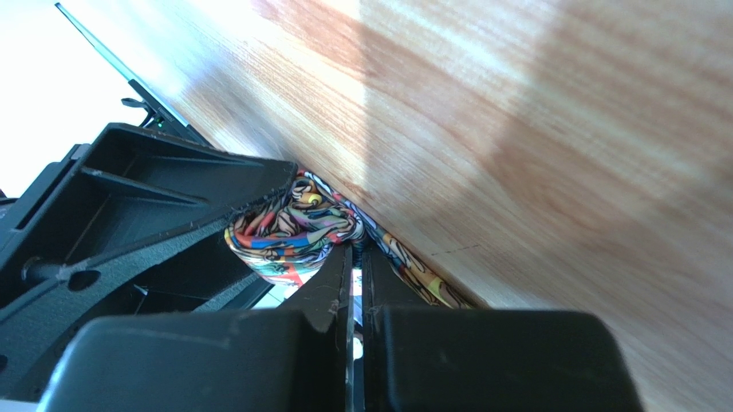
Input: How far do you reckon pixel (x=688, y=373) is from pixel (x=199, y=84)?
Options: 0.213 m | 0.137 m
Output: 0.213 m
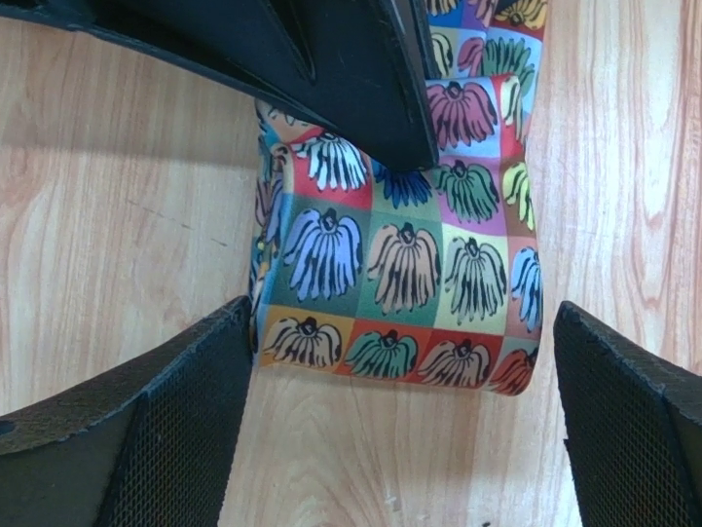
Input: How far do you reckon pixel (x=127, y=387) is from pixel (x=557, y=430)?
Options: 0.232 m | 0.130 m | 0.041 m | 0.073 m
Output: 0.130 m
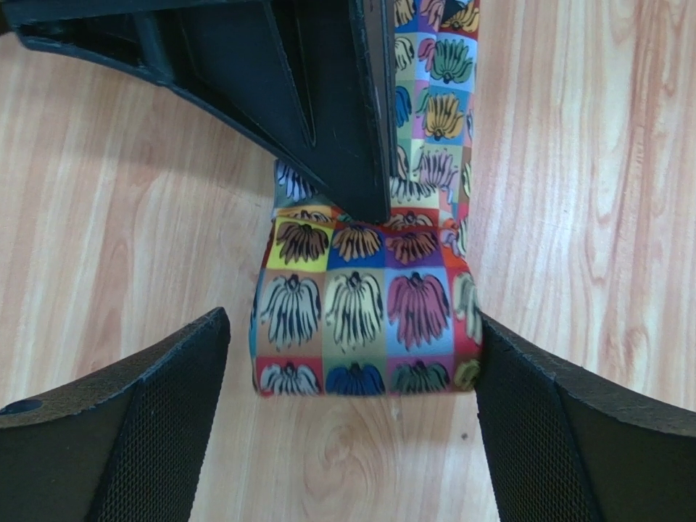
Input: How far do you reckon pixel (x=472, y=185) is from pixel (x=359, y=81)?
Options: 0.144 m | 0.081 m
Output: 0.081 m
